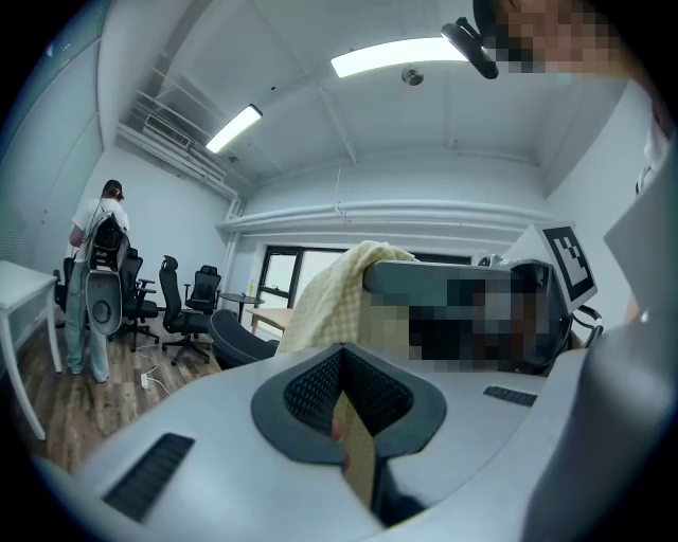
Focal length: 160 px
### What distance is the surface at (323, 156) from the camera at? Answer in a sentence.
The camera is separated from the surface at (323, 156) by 8.3 ft.

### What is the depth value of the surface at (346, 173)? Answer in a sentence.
Looking through the camera, the surface at (346, 173) is about 7.9 ft away.

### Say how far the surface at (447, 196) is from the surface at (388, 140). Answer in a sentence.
The surface at (388, 140) lies at a distance from the surface at (447, 196) of about 4.1 ft.

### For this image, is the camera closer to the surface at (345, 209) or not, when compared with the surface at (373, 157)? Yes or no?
Yes.

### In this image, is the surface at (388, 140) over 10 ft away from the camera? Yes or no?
No.

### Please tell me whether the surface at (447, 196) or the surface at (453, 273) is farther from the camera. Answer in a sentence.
Of the surface at (447, 196) and the surface at (453, 273), the camera is farther from the surface at (447, 196).

